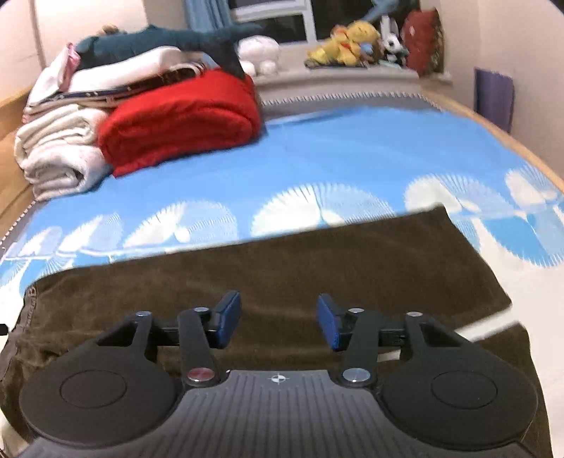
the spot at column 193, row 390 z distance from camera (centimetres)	5.0
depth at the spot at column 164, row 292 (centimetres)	40.0
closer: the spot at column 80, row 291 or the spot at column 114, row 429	spot at column 114, row 429
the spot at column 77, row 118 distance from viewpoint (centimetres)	71.1
